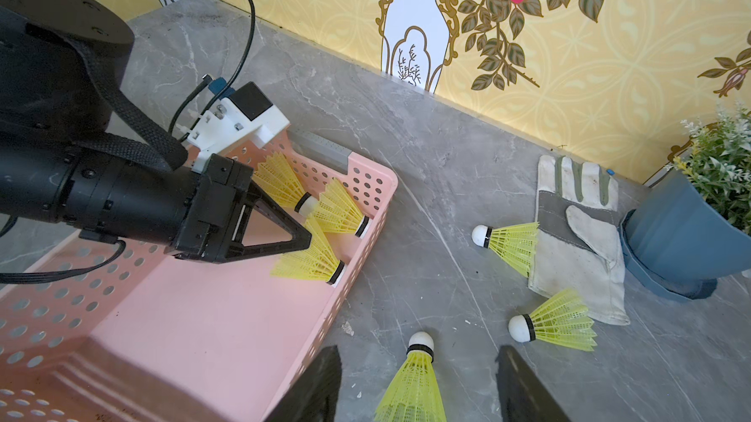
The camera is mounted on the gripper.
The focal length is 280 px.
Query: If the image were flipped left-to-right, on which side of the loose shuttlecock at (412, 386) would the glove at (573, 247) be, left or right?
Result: Left
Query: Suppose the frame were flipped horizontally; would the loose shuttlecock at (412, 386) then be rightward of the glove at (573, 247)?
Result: Yes
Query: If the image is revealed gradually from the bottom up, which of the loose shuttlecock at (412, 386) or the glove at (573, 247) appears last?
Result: The glove
